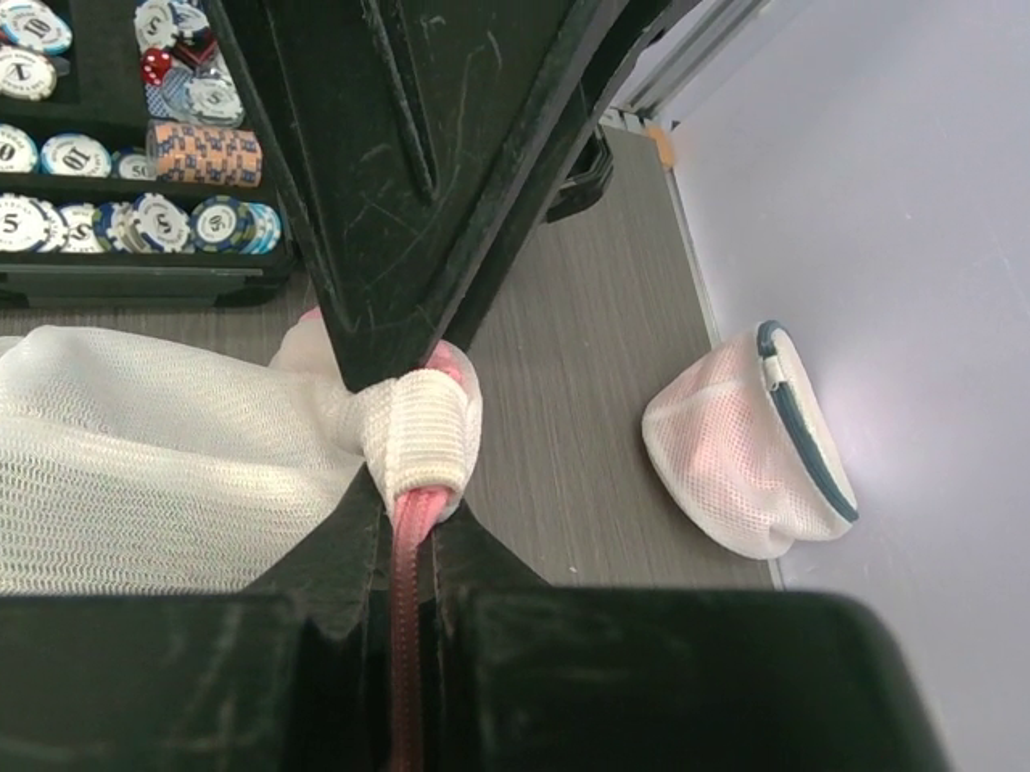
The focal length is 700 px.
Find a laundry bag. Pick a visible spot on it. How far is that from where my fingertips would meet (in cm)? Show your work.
Where the fingertips would meet: pixel (407, 479), depth ≈ 14.9 cm
Laundry bag: pixel (744, 457), depth ≈ 53.3 cm
Ahead = object depth - fingertip depth = 53.3 - 14.9 = 38.4 cm
Right of the fingertips ≈ 25.1 cm
Down from the fingertips ≈ 3.0 cm
Distance = sqrt(ahead^2 + right^2 + down^2) = sqrt(38.4^2 + 25.1^2 + 3.0^2) = 46.0 cm
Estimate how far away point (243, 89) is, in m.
0.107
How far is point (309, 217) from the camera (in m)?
0.116
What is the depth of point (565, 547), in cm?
53.4
